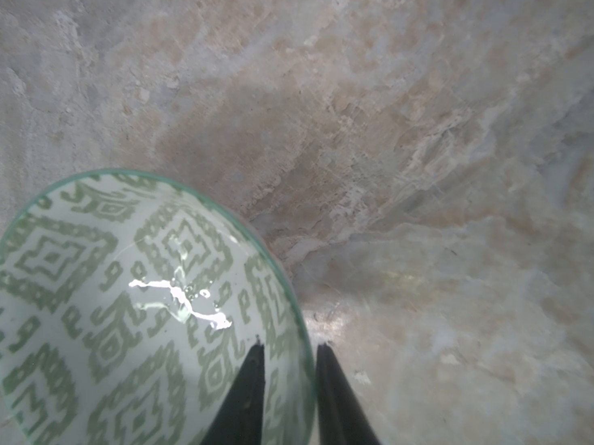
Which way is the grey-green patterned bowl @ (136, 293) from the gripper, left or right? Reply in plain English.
To reach the grey-green patterned bowl, the hand has to go left.
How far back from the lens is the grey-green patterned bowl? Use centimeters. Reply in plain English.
The grey-green patterned bowl has a depth from the camera of 13.3 centimeters.
